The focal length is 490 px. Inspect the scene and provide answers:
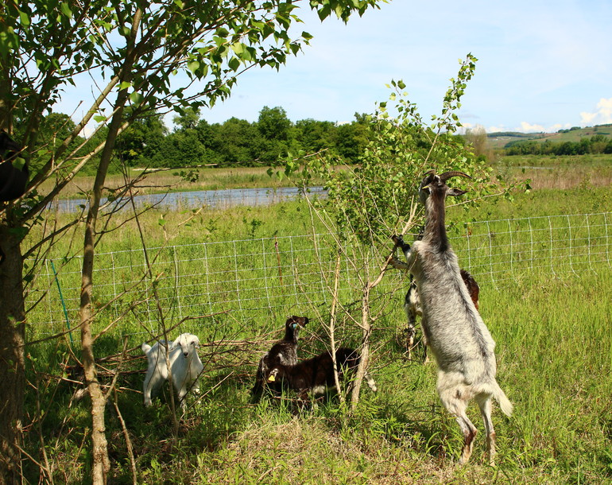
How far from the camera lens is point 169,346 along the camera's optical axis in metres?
5.32

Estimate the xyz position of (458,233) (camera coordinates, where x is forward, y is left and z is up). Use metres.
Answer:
(6.39, -2.00, 0.12)

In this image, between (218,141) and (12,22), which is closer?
(12,22)

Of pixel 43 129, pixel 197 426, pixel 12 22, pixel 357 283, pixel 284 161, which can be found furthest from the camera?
pixel 357 283

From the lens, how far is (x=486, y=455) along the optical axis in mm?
4043

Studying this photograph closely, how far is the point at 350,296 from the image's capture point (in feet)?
25.1

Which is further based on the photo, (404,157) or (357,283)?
(357,283)

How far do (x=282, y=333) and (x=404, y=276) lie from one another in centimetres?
199

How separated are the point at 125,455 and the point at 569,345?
5182mm

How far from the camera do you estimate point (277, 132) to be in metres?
5.53

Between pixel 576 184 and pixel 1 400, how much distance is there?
76.7 ft

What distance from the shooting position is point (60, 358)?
5793 mm

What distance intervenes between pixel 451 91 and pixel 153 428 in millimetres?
4657

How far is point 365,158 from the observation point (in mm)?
6113

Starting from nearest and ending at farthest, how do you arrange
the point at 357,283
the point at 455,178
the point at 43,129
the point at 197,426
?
the point at 43,129, the point at 197,426, the point at 455,178, the point at 357,283

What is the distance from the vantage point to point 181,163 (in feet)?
11.5

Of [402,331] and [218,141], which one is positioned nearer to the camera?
[218,141]

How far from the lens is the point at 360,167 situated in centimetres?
651

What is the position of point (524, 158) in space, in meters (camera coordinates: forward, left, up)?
(56.16, -25.14, 9.66)

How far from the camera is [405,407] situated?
4770mm

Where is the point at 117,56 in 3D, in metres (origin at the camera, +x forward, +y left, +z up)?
(3.00, 1.16, 1.14)

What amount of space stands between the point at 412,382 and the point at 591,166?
32.1m

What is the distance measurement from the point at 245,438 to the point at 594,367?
406cm
